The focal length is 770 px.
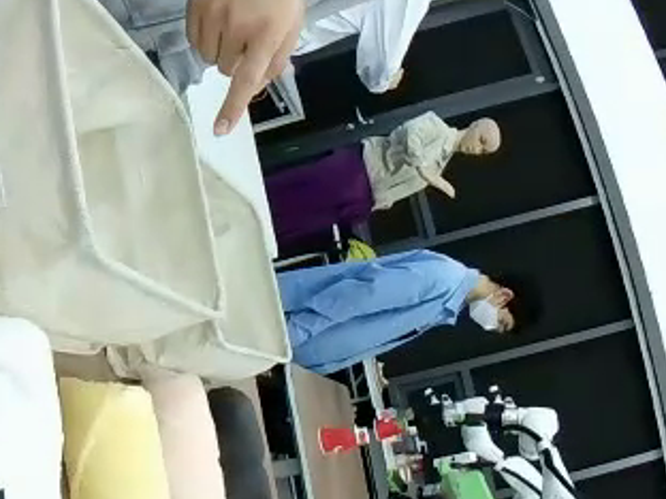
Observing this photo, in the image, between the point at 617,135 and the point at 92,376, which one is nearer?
the point at 92,376

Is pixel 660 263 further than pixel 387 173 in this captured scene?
Yes

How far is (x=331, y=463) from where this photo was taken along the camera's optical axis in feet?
8.065

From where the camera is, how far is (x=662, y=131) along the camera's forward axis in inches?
173.77

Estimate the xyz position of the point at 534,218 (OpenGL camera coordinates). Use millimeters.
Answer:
(1258, 196, -4716)

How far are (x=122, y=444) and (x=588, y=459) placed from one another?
13.703 ft

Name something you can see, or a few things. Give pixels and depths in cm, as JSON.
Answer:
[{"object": "white towel", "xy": [1, 461], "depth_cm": 39.8}]

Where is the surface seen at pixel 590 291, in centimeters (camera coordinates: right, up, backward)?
(156.0, -23.7, -451.6)

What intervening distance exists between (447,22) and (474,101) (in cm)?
64.2

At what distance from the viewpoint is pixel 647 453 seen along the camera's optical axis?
4.145 m

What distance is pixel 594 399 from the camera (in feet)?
14.209

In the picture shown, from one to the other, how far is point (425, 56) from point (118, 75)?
4.802 meters

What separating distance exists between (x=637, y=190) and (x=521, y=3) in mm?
1625

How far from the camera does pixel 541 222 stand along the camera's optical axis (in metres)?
4.700

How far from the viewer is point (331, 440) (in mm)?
2347

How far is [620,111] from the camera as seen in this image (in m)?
4.511

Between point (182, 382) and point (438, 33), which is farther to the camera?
point (438, 33)

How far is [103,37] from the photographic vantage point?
58.1cm
